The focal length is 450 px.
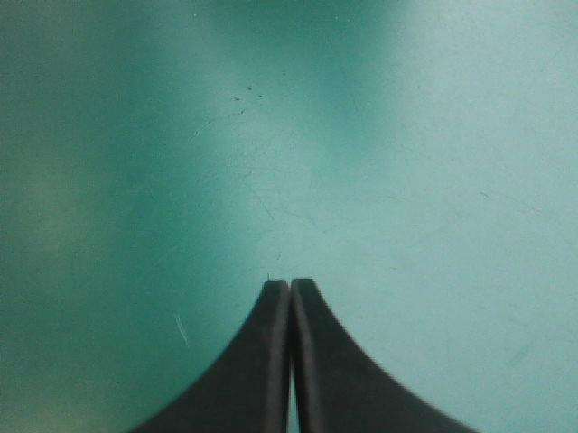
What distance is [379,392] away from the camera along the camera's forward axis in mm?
68

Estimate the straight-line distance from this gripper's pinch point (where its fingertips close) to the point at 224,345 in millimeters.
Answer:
138

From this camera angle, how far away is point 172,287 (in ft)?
0.846

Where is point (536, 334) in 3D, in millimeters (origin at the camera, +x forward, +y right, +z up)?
(245, 136, -76)

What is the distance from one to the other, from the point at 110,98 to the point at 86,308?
15.0cm

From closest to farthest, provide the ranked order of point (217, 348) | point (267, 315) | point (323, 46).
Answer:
point (267, 315) < point (217, 348) < point (323, 46)

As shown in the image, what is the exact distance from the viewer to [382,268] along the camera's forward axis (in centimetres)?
26.2

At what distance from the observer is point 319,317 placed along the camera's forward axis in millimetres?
93

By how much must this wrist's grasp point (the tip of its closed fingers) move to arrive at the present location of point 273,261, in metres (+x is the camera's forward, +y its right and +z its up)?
(0.144, -0.009, -0.008)

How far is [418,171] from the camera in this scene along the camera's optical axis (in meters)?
0.292

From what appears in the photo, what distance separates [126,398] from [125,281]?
6.2 centimetres

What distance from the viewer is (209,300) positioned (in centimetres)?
25.4

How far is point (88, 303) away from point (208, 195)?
3.63 inches

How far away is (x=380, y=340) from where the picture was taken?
9.59 inches

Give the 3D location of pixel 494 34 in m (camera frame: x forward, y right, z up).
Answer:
(0.348, 0.161, 0.124)

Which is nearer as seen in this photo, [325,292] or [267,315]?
[267,315]

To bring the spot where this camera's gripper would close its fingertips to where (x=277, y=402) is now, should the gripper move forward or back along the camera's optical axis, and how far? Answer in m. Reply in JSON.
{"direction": "back", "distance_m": 0.054}

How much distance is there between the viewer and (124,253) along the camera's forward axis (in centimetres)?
26.8

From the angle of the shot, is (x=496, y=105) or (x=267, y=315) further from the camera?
(x=496, y=105)

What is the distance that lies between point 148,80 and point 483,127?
0.240m

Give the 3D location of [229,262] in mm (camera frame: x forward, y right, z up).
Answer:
(264, -33, -41)

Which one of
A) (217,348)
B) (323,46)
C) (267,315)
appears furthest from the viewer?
(323,46)

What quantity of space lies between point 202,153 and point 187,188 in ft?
0.092

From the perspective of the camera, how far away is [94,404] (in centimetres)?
23.1

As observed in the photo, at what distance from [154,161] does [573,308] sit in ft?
0.870

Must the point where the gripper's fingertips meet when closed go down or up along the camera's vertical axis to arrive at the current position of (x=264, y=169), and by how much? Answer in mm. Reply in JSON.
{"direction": "up", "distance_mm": 48}
